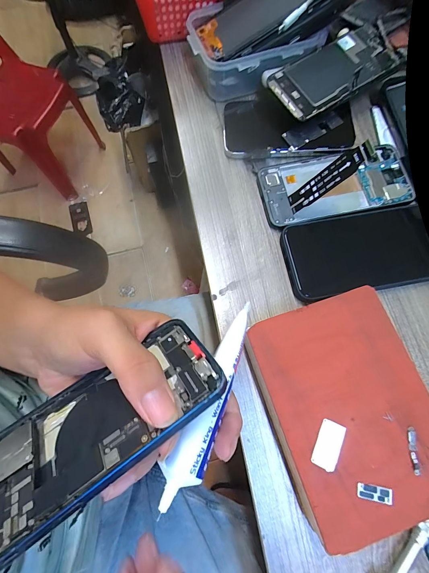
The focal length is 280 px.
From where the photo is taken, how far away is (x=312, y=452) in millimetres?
201

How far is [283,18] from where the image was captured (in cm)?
28.1

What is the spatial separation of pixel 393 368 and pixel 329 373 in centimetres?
4.9

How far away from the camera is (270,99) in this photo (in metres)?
0.351

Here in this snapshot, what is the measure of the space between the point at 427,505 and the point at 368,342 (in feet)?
0.366

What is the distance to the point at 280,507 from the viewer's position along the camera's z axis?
22.5 centimetres

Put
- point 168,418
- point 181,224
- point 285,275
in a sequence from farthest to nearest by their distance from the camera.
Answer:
point 181,224
point 285,275
point 168,418

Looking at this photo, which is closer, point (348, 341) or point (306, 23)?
point (348, 341)

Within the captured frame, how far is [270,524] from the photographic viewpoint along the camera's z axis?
0.725ft

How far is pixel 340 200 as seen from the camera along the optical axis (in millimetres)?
300

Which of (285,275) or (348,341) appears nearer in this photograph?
(348,341)

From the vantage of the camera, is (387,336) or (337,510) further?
(387,336)

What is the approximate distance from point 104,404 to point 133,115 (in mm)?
943

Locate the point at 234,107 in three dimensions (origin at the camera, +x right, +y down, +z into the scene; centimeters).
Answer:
(2.5, -22.3, 35.2)

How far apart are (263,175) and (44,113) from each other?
3.029 feet

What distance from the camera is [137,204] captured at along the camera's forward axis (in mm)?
1144

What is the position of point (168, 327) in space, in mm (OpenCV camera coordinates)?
(-33, 29, 199)

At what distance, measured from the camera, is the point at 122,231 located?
1133mm

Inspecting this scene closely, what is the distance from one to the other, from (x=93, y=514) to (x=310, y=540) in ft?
0.816

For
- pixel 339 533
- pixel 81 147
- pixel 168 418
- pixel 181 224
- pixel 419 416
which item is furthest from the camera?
pixel 81 147

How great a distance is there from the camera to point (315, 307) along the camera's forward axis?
0.764ft

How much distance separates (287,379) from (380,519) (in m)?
0.105

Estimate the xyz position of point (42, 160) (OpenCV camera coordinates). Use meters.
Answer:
(-0.608, -0.442, 0.993)
